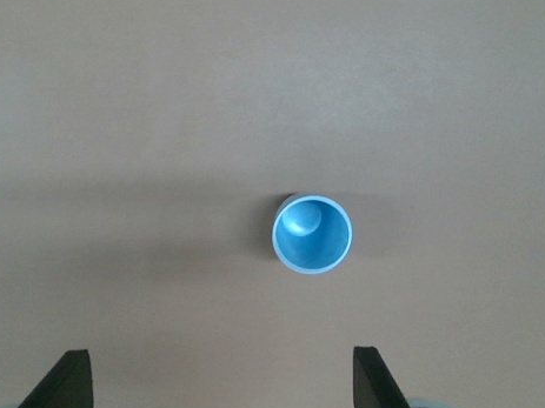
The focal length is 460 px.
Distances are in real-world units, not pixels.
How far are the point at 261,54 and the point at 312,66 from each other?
6.1 centimetres

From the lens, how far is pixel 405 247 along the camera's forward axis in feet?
1.88

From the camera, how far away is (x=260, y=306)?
58.2 cm

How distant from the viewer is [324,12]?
52.3 cm

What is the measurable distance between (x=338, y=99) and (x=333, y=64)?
0.04 metres

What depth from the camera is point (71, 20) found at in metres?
0.52

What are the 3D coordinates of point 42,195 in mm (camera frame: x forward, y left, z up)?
(550, 285, 10)

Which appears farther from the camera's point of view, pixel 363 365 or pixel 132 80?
pixel 132 80

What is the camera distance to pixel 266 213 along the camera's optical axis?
1.844ft

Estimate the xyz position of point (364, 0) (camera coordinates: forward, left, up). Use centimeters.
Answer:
(52.2, -10.6, 23.5)

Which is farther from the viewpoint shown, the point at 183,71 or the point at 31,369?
the point at 31,369

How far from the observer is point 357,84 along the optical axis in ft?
1.76

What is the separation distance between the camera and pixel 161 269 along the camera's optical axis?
57.0 cm

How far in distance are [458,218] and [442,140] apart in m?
0.10

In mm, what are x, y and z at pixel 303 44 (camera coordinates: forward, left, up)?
(528, -35, 187)

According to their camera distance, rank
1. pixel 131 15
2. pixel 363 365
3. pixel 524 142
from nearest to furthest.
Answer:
pixel 363 365 → pixel 131 15 → pixel 524 142

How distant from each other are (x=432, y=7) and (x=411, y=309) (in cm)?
36.7

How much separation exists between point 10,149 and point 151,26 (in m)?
0.23

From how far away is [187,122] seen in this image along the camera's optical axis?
540 mm

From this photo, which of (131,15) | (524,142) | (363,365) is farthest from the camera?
(524,142)

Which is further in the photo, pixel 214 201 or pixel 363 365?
pixel 214 201

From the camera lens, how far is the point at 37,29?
0.52 m

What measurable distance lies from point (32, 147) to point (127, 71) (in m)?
0.15
